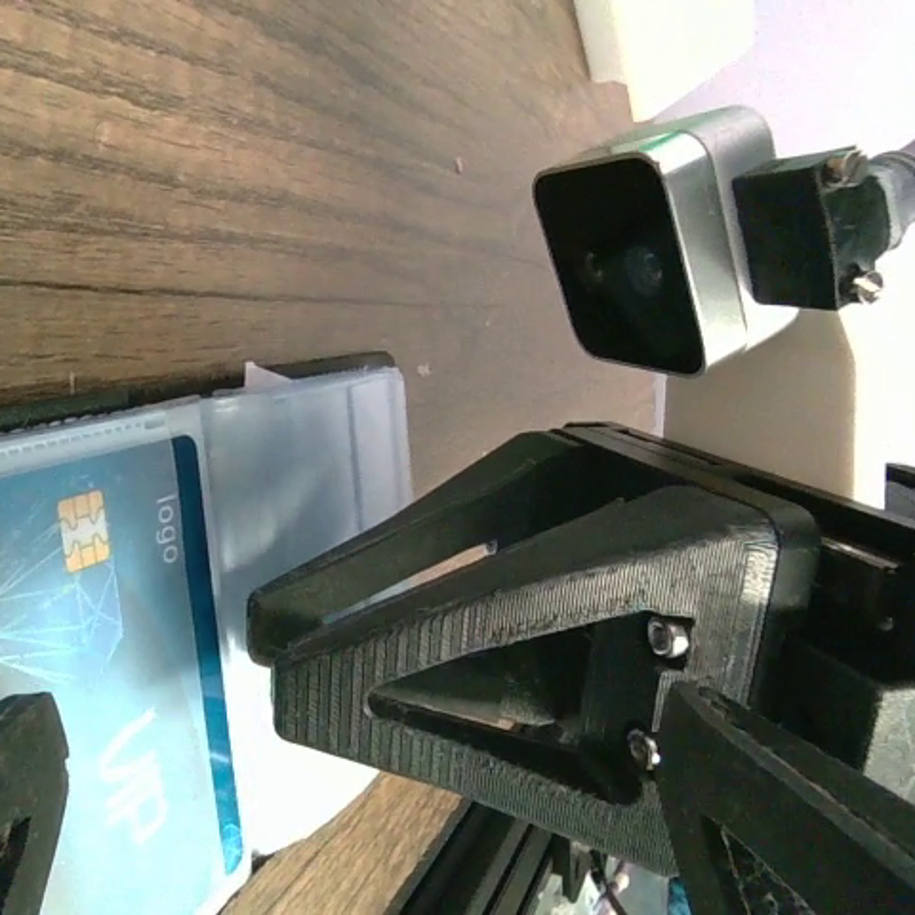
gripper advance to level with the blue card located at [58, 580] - 1.9 cm
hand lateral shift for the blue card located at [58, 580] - Left: 4.4 cm
